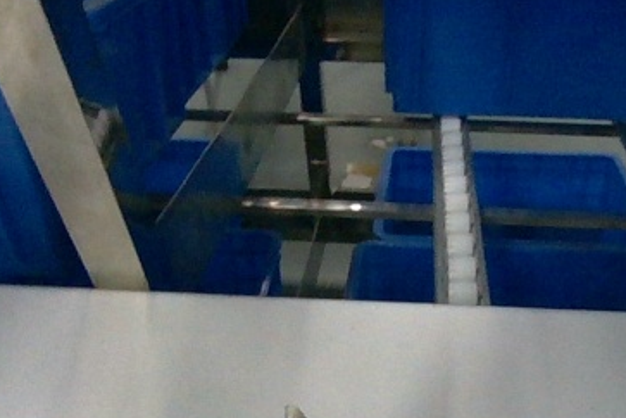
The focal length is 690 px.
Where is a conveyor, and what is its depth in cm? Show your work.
Pixel: (456, 215)
Endpoints: (434, 211), (477, 210)
Size in the image = √((477 − 434)² + (211 − 210)²) = 43 px
Physical size ≈ 4.0 cm
Distance from the camera = focal length × physical size ÷ size in the image = 690 × 4.0 ÷ 43 = 64.2 cm
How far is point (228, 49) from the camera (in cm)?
92.1
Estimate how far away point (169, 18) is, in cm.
69.5
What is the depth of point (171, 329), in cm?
41.5
